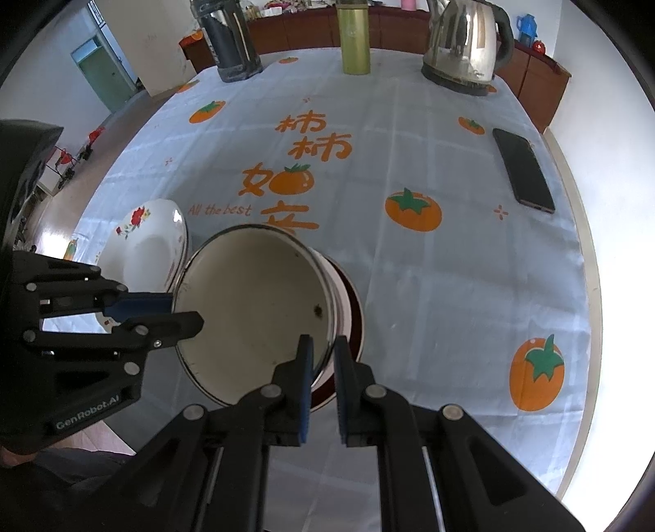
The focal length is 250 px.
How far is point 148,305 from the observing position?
0.432 ft

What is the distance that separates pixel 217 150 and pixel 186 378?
0.34 meters

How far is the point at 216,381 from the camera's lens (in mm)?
138

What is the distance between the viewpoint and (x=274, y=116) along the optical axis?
0.36 metres

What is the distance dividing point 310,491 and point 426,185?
346 mm

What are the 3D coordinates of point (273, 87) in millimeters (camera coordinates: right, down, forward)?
(-98, -407, 408)

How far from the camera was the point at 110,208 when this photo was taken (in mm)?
360

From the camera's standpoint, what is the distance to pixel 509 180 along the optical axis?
252 mm

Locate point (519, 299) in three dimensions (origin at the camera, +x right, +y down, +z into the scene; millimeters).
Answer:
(208, 20, 201)

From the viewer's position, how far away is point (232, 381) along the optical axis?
0.14 m

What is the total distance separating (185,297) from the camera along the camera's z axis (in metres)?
0.15

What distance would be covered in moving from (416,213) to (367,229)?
0.06 m

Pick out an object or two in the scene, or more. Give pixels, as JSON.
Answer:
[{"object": "black phone", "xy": [523, 170]}, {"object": "steel kettle", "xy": [462, 44]}, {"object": "green flask", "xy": [353, 39]}, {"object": "dark jug", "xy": [229, 39]}]

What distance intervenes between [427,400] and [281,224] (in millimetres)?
230

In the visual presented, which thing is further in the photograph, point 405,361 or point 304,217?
point 304,217

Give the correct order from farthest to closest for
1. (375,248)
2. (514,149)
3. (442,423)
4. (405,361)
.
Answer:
(514,149) → (375,248) → (405,361) → (442,423)

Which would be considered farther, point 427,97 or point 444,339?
point 427,97

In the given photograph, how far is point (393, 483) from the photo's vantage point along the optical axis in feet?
0.14
